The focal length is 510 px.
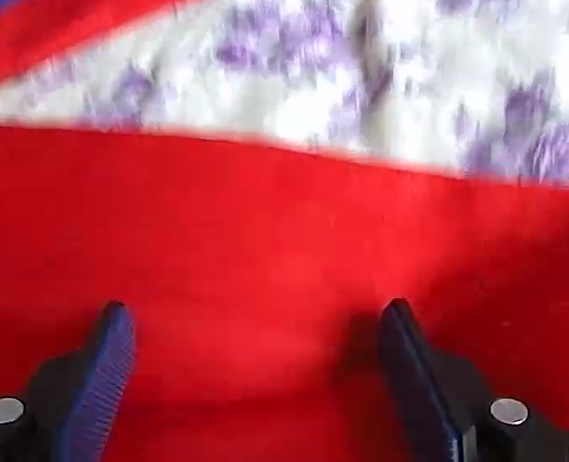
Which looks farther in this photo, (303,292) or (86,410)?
(303,292)

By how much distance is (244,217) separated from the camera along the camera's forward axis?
0.143m

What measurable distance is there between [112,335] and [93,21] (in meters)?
0.199

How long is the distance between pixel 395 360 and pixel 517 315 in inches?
1.28

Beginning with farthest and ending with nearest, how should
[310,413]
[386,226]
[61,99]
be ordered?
[61,99] → [386,226] → [310,413]

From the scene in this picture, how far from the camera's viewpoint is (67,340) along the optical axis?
0.431 feet

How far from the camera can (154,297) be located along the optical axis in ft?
0.431

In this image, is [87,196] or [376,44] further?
[376,44]

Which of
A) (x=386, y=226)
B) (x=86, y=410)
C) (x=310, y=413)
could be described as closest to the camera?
(x=86, y=410)

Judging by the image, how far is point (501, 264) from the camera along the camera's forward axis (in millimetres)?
123

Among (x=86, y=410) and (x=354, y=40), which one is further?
(x=354, y=40)

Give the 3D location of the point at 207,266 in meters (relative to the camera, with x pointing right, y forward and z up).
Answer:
(-0.020, 0.135, -0.010)

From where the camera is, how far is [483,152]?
15.0 cm

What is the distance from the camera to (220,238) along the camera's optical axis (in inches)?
5.53

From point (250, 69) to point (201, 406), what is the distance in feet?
0.432

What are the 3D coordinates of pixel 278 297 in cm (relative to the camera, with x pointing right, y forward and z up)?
(-0.1, 12.7, -1.7)

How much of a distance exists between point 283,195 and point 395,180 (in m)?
0.032

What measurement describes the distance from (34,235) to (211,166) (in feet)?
0.212

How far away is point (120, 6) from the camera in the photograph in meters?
0.240

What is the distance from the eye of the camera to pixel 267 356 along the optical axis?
119mm

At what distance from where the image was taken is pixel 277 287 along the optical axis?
12.9 cm

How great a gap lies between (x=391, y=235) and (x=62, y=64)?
19.6cm

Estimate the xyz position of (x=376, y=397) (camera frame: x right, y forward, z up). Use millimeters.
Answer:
(21, 112, -38)
